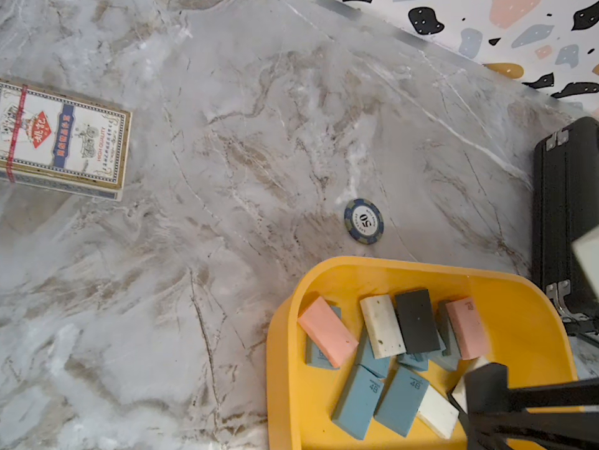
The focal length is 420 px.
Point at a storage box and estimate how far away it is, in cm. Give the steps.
Position in the image: (67, 146)
Endpoints: (46, 187), (64, 95)
Size in pixels = sqrt((64 - 46)**2 + (187 - 95)**2) = 94 px
True size ~ 6.2 cm
Distance from the camera = focal length * true size / size in pixels = 420 * 6.2 / 94 = 27.7 cm
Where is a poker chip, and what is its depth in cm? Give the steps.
Position in the image: (362, 217)
Endpoints: (347, 205), (379, 237)
Size in pixels = sqrt((379 - 347)**2 + (237 - 205)**2) = 45 px
True size ~ 3.9 cm
Distance from the camera = focal length * true size / size in pixels = 420 * 3.9 / 45 = 36.4 cm
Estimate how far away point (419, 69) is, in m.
0.46
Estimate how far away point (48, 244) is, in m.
0.28
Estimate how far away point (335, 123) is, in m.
0.39
